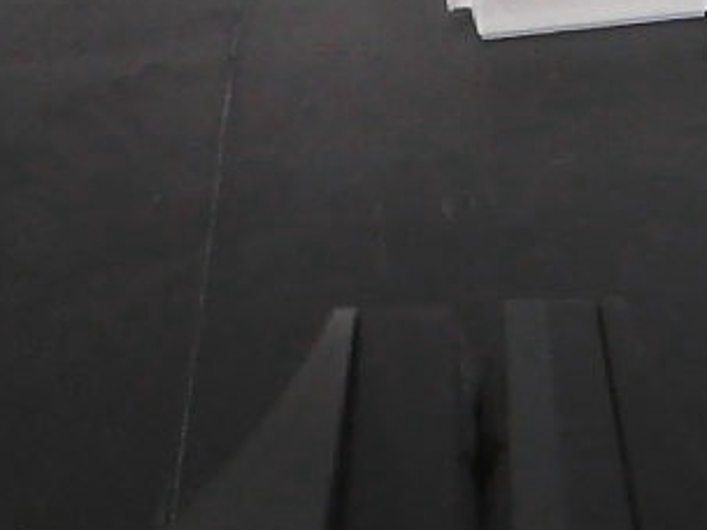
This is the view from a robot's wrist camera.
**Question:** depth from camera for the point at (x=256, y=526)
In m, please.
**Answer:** about 0.084 m

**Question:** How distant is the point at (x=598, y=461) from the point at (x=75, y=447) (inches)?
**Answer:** about 12.7 in

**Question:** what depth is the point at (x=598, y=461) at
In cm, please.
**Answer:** about 9.1 cm

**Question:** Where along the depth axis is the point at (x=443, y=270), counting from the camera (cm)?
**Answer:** about 45.0 cm

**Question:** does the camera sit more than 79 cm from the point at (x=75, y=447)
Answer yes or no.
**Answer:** no

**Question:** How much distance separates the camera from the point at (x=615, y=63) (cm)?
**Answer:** about 58.2 cm

